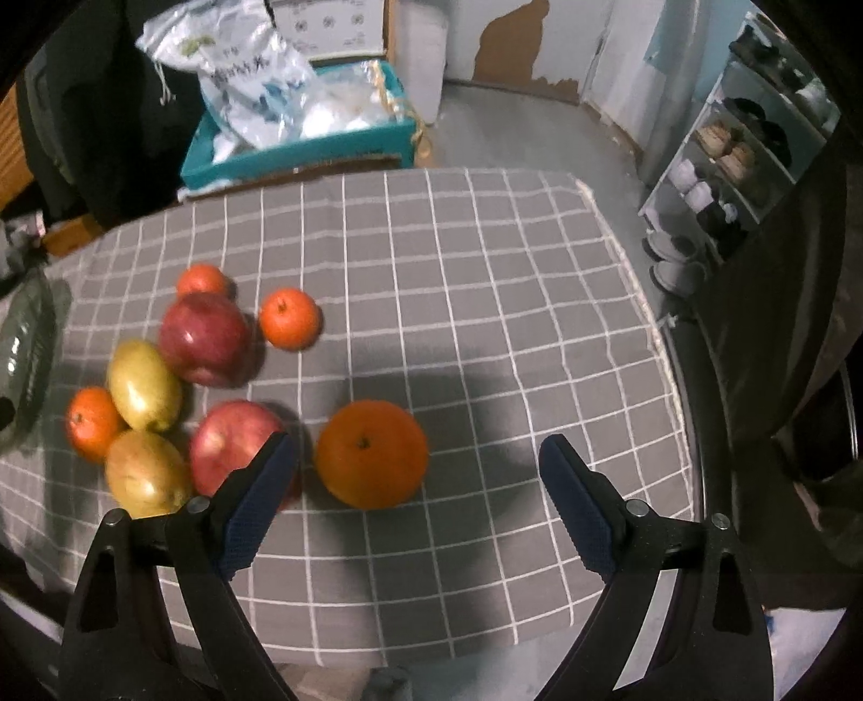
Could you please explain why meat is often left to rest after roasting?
Resting lets the juices settle back through the meat, so less runs out when it is carved.
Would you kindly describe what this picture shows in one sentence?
An open two-fingered gripper reaches over a table with a grey checked cloth and several pieces of fruit on it, with a teal box and a shoe rack in the background.
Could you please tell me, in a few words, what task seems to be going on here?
Picking up or sorting fruit
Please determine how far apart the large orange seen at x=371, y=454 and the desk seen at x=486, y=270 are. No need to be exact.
18 cm.
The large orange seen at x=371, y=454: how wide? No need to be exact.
6 cm.
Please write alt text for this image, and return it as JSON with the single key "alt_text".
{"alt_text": "Gripper jaws above a grey checked tablecloth with assorted red, orange and yellowish fruit on the left side"}
